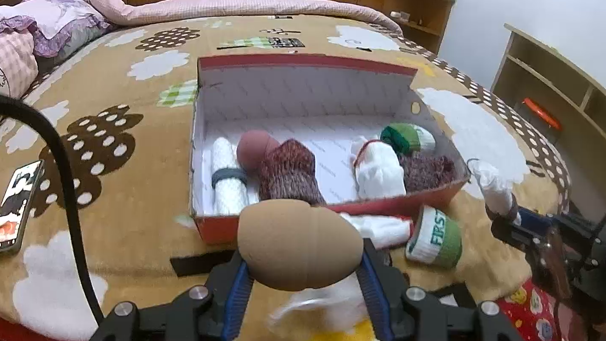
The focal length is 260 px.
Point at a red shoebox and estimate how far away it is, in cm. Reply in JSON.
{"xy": [301, 88], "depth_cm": 30.0}
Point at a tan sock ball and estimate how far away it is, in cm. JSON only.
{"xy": [300, 245], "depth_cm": 9.2}
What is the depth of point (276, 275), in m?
0.09
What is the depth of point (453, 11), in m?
1.55
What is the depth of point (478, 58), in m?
1.45
